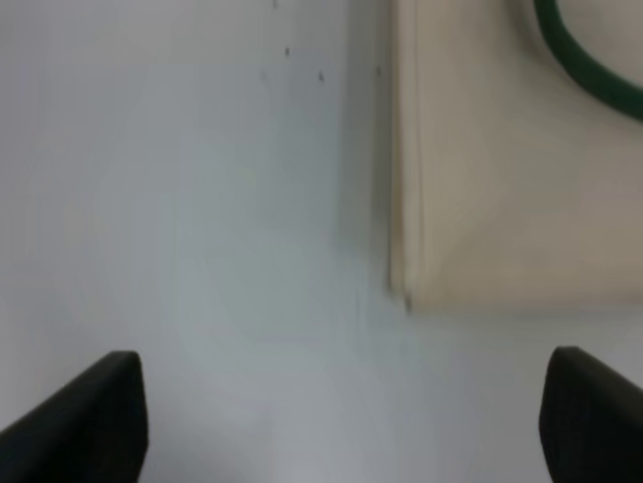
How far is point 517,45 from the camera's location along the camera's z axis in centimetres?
34.1

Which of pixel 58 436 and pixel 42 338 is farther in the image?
pixel 42 338

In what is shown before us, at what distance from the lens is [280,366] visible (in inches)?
14.44

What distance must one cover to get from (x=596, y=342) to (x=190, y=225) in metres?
0.254

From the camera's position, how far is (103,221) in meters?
0.358

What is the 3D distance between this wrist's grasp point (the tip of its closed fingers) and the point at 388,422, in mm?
261

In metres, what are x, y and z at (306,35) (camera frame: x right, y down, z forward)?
(-0.012, -0.122, 0.356)

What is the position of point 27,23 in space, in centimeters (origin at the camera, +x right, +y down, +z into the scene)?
(-17.1, -12.7, 35.1)

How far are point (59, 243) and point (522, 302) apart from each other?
270 mm

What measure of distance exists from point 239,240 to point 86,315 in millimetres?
100

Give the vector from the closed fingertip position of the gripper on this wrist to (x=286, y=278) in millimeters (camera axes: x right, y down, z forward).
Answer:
(-28, -10, 240)

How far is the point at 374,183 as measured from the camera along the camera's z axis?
0.362 m

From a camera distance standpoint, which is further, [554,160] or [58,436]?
[554,160]

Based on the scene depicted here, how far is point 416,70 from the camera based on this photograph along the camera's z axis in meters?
0.343

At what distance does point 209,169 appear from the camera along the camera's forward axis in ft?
1.176

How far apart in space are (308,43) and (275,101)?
0.125ft

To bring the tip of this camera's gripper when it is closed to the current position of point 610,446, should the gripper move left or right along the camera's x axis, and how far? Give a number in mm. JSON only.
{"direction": "right", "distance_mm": 40}

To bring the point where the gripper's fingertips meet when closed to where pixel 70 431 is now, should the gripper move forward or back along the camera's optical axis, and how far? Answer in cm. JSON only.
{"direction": "back", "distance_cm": 3.2}

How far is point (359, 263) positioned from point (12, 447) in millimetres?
285

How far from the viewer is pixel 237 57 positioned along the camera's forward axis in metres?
0.356

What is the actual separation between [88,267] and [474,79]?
246mm

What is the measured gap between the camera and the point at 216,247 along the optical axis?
1.185 feet

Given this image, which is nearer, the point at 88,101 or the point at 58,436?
the point at 58,436

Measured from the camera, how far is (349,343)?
36.7 cm

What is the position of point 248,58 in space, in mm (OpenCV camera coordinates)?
(-46, -108, 356)
